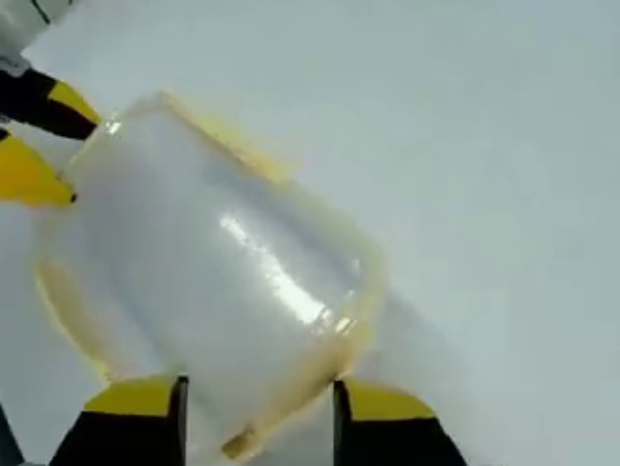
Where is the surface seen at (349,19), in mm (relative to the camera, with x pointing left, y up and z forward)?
(-37, 172, 295)

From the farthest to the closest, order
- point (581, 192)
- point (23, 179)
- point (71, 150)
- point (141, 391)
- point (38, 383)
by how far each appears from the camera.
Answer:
1. point (71, 150)
2. point (38, 383)
3. point (581, 192)
4. point (23, 179)
5. point (141, 391)

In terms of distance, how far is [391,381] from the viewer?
184 mm

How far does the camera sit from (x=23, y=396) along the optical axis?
0.742 ft

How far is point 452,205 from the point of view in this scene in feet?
0.694

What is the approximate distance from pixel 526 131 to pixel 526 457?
0.180m

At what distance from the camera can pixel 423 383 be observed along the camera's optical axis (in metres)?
0.179

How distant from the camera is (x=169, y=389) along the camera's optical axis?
9.6 cm

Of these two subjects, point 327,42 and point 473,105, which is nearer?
point 473,105

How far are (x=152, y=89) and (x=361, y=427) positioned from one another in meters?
0.330

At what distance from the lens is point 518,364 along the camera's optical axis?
0.170 metres

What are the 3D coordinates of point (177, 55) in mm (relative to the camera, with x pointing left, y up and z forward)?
(122, 167, 337)

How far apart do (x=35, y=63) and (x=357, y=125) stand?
1.691ft

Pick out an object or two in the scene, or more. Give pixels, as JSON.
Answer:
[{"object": "container", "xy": [217, 247]}]

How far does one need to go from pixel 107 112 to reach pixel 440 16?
12.17 inches

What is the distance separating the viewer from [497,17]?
0.842 ft

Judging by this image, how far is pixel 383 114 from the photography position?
0.247 m

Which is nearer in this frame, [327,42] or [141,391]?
[141,391]
